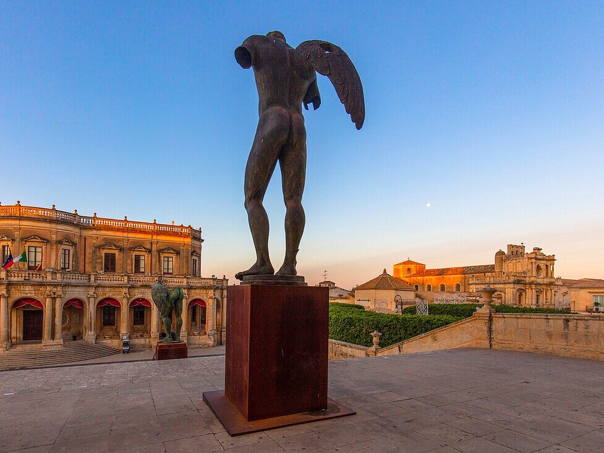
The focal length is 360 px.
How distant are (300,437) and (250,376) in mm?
709

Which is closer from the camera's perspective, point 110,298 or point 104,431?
point 104,431

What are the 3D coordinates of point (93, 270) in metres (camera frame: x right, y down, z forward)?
(-18.86, 3.96, 32.60)

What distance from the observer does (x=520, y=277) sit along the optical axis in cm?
4885

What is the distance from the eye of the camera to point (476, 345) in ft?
35.9

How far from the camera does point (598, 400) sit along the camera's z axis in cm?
485

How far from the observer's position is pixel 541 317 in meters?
9.59

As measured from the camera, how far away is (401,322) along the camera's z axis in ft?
56.0

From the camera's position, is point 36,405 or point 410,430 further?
point 36,405

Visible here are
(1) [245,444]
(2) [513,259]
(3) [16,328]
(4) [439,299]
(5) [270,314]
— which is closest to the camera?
(1) [245,444]

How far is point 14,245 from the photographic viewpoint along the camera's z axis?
93.5 ft

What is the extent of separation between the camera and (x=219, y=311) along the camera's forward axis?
36.5 m

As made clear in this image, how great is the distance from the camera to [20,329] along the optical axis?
2699 cm

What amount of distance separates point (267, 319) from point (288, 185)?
1679mm

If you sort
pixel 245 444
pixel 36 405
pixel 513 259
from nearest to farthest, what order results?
pixel 245 444, pixel 36 405, pixel 513 259

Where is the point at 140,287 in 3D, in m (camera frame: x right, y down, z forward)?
(-13.93, 5.25, 31.05)

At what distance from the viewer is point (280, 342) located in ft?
12.3

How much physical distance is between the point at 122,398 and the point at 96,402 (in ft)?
0.97

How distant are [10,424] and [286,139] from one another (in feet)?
13.9

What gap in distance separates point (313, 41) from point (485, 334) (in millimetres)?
9966

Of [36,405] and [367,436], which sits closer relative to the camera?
[367,436]

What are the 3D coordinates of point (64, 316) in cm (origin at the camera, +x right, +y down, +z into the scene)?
(-1895, 719, 2871)

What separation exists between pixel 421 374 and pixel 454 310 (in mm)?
24490
